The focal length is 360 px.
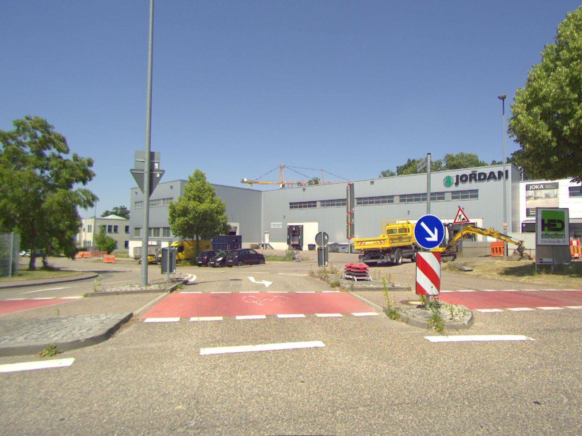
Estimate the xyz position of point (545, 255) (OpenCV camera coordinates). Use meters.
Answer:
(9.93, 1.43, 13.55)

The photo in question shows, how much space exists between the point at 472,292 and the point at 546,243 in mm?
7059

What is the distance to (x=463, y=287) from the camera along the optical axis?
9.87 metres

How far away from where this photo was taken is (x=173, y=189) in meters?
60.7

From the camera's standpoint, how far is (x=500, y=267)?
15286 mm

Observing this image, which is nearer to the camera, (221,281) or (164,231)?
(221,281)

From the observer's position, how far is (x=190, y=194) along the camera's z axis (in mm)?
36611

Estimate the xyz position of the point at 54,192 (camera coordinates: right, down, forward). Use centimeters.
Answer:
(-1386, -144, 2163)

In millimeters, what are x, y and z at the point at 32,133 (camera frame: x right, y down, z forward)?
(-15464, -4865, 22163)

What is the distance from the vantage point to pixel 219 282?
10.4 m

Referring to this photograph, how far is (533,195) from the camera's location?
45.1m

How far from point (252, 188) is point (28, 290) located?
61994 millimetres

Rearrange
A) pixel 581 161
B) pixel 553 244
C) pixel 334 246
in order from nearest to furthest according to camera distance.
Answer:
pixel 553 244, pixel 581 161, pixel 334 246

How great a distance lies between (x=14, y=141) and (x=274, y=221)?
50.2 m

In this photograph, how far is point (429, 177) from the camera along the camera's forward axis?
49617 mm

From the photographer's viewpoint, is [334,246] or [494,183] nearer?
[494,183]

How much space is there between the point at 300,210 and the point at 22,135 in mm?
46933

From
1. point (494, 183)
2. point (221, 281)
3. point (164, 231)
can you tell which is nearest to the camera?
point (221, 281)

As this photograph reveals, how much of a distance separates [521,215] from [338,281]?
46188 mm

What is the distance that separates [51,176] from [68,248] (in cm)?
511

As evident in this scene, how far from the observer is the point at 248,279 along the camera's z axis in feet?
35.7

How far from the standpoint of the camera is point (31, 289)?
32.5 ft

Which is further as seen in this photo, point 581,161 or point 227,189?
point 227,189
